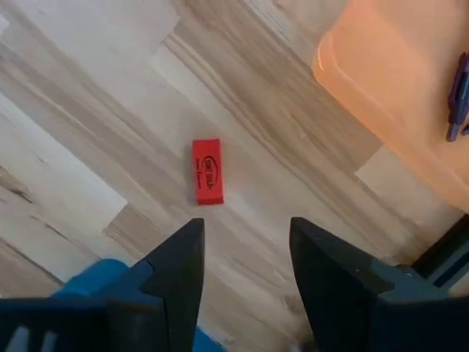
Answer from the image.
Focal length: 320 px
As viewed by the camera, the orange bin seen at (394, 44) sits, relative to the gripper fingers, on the right.
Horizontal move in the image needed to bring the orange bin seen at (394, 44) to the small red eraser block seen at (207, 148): left.
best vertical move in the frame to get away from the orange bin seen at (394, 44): down
